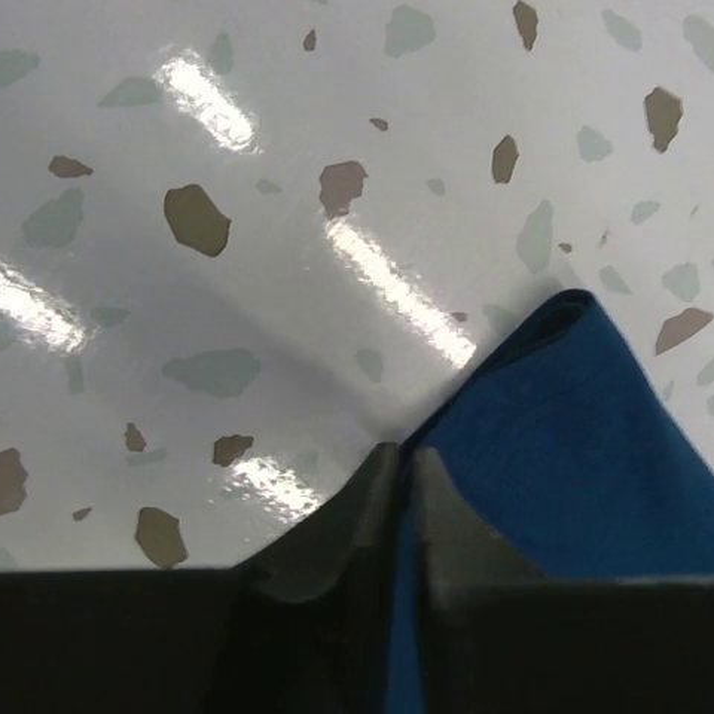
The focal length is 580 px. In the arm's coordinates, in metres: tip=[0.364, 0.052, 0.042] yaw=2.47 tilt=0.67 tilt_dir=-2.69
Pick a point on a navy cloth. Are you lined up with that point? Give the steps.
Navy cloth: at (555, 439)
Where the gripper would land if lowered vertically: (374, 414)
Error right in the image ≈ 0.062 m
Error up in the image ≈ -0.014 m
Image right, in the arm's axes = (cos(yaw), sin(yaw)) = (cos(2.47), sin(2.47)) = (-0.783, 0.622)
Image up, in the arm's axes = (-sin(yaw), cos(yaw)) = (-0.622, -0.783)
Move = error right · image right + error up · image up = 0.062 · (-0.783, 0.622) + (-0.014) · (-0.622, -0.783) = (-0.040, 0.050) m
Goal = tip + move = (0.364, 0.052) + (-0.040, 0.050) = (0.324, 0.102) m
Length of the move = √((-0.040)² + 0.050²) = 0.064 m
Lined up (within 0.02 m)? 0.064 ≥ 0.02, so no
